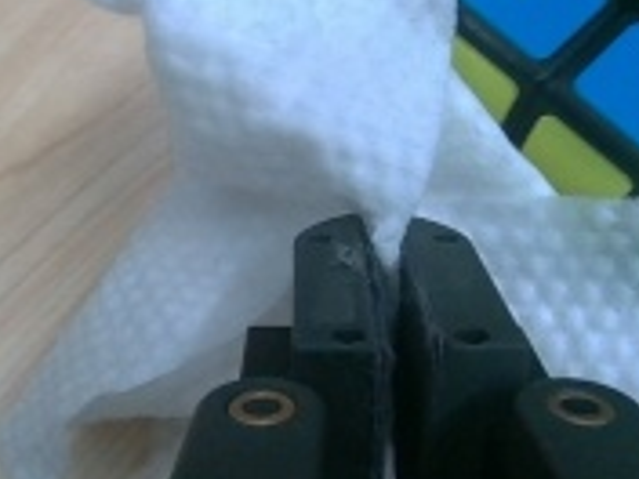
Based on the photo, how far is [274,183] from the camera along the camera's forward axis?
89mm

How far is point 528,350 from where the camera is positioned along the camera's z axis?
0.205ft

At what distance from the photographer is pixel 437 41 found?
0.092 m

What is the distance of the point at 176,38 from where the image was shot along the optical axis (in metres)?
0.083

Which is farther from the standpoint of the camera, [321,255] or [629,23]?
[629,23]

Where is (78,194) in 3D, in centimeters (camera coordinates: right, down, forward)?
(-4.6, -0.9, 15.1)

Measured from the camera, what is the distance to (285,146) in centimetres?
8.6

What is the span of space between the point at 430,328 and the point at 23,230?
10.5 cm

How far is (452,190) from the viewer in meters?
0.092

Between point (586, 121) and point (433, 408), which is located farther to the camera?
point (586, 121)

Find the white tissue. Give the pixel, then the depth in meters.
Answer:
(295,78), 0.084 meters

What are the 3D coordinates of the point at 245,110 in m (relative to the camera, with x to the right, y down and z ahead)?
(-0.008, -0.014, 0.085)

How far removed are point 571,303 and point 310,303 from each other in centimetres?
3.6

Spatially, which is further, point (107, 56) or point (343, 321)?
point (107, 56)

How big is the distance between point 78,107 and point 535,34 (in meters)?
0.095

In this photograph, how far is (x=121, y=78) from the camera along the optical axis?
0.160m

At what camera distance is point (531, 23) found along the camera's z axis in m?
0.101
